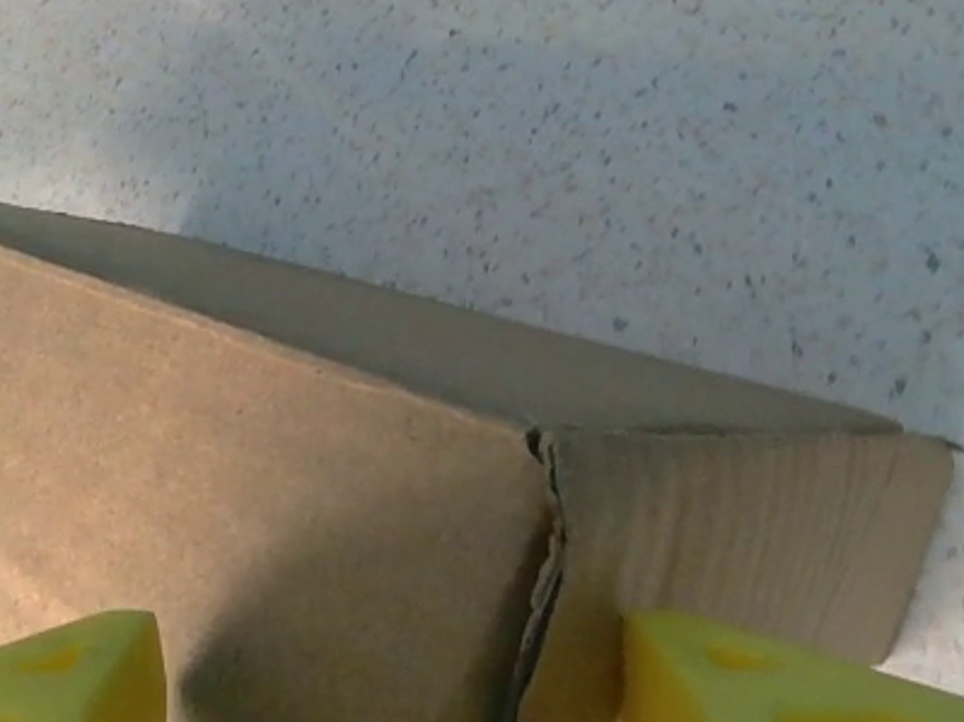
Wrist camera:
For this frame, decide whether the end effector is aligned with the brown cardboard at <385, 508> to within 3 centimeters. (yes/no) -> yes
